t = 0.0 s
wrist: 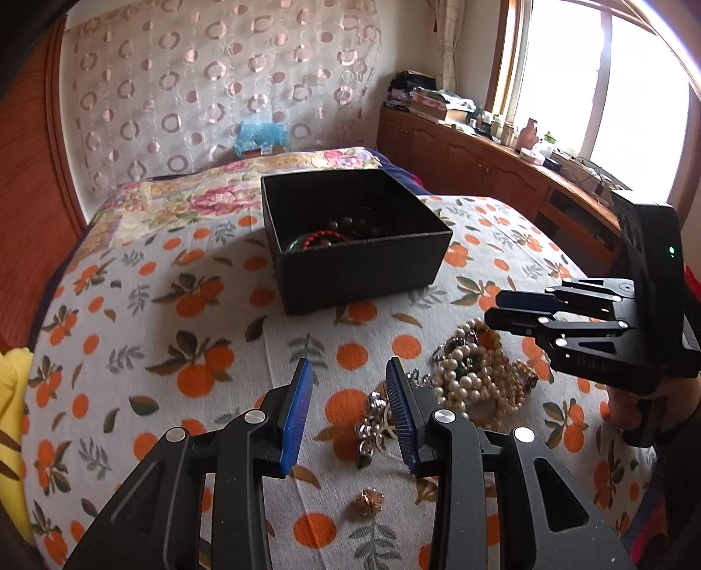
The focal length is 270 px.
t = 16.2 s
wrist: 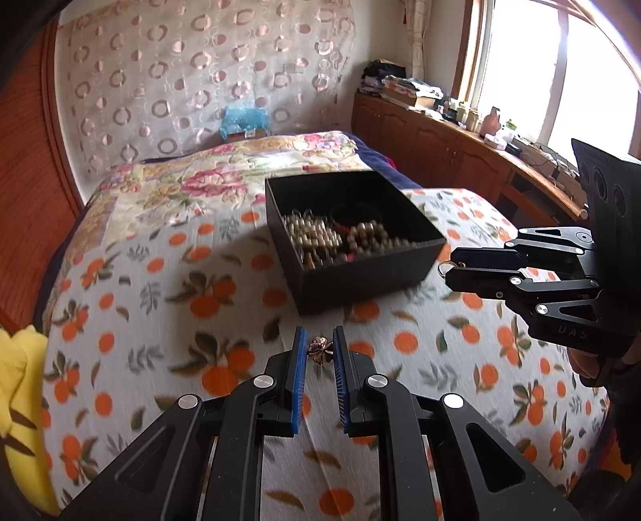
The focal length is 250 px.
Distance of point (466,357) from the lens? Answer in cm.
about 17.6 cm
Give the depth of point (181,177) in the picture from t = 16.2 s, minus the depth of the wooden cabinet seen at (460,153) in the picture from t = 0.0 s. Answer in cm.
-43.1 cm
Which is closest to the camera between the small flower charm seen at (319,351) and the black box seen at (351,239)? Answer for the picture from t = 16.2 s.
the small flower charm
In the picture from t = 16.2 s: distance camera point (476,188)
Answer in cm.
about 114.1 cm
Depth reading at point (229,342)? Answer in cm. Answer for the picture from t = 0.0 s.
about 16.9 cm
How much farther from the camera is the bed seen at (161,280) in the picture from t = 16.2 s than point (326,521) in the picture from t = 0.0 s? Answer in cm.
9.9 cm
